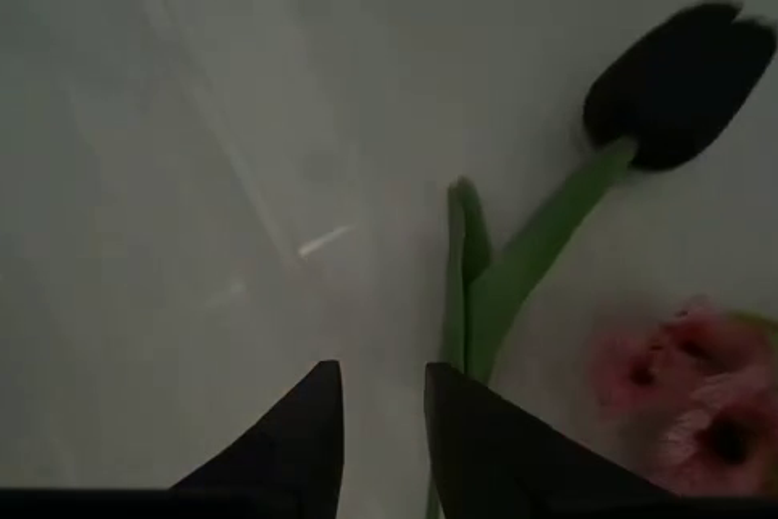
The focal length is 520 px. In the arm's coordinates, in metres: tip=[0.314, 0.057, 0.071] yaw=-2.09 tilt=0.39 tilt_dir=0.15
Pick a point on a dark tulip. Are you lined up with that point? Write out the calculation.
Dark tulip: pixel (682, 81)
Where the gripper would land: (418, 336)
Error right in the picture ≈ 0.070 m
Error up in the picture ≈ 0.073 m
Picture right, in the arm's axes = (cos(yaw), sin(yaw)) = (cos(-2.09), sin(-2.09)) = (-0.496, -0.868)
Picture up, in the arm's axes = (-sin(yaw), cos(yaw)) = (0.868, -0.496)
Move = error right * picture right + error up * picture up = 0.070 * (-0.496, -0.868) + 0.073 * (0.868, -0.496) = (0.029, -0.097) m
Target = tip + move = (0.314, 0.057) + (0.029, -0.097) = (0.343, -0.040) m
Distance to move = sqrt(0.029^2 + (-0.097)^2) = 0.101 m
Lined up (within 0.02 m)? 0.101 >= 0.02, so no
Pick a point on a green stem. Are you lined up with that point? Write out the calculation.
Green stem: pixel (525, 265)
Where the gripper would land: (418, 336)
Error right in the picture ≈ 0.032 m
Error up in the picture ≈ 0.024 m
Picture right, in the arm's axes = (cos(yaw), sin(yaw)) = (cos(-2.09), sin(-2.09)) = (-0.496, -0.868)
Picture up, in the arm's axes = (-sin(yaw), cos(yaw)) = (0.868, -0.496)
Move = error right * picture right + error up * picture up = 0.032 * (-0.496, -0.868) + 0.024 * (0.868, -0.496) = (0.005, -0.040) m
Target = tip + move = (0.314, 0.057) + (0.005, -0.040) = (0.319, 0.017) m
Distance to move = sqrt(0.005^2 + (-0.040)^2) = 0.040 m
Lined up (within 0.02 m)? 0.040 >= 0.02, so no
